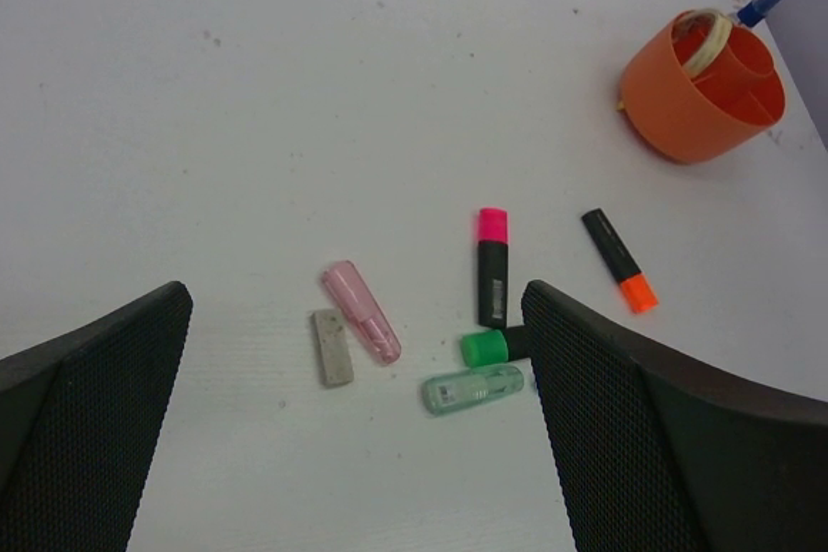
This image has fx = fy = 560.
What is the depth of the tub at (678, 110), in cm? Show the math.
Physical size ≈ 14.2 cm
Opposite edges: (666, 25), (732, 147)
Size in pixels = √((732 − 666)² + (147 − 25)²) = 139 px
Depth = focal length × physical size / size in pixels = 560 × 14.2 / 139 = 57.2 cm
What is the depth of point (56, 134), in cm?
40.4
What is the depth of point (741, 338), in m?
0.55
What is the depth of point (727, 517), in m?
0.07
